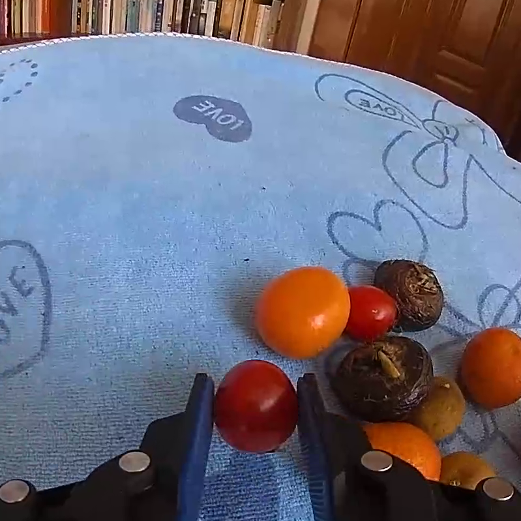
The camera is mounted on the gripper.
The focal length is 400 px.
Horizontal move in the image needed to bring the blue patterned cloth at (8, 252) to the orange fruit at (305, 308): right.
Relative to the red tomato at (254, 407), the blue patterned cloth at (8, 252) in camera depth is farther.
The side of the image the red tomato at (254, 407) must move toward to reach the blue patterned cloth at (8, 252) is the left.
